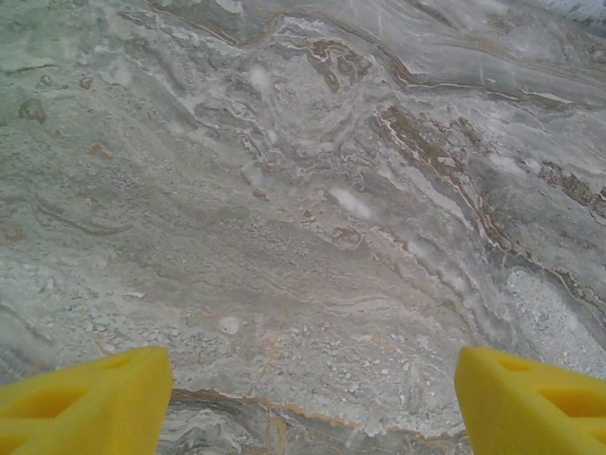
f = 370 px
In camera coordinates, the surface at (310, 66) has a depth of 28.3 centimetres.
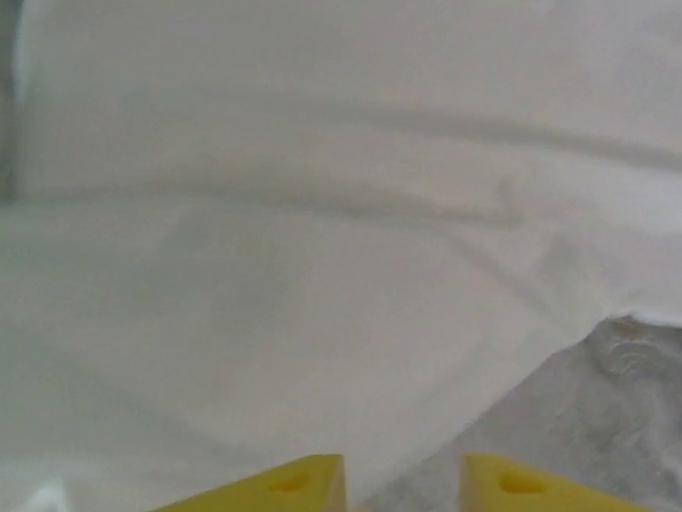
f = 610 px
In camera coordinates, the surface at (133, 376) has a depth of 16.8 centimetres.
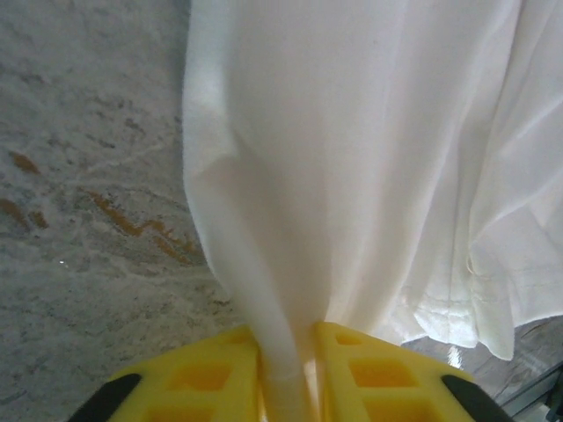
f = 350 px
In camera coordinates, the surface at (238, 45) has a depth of 6.8 centimetres.
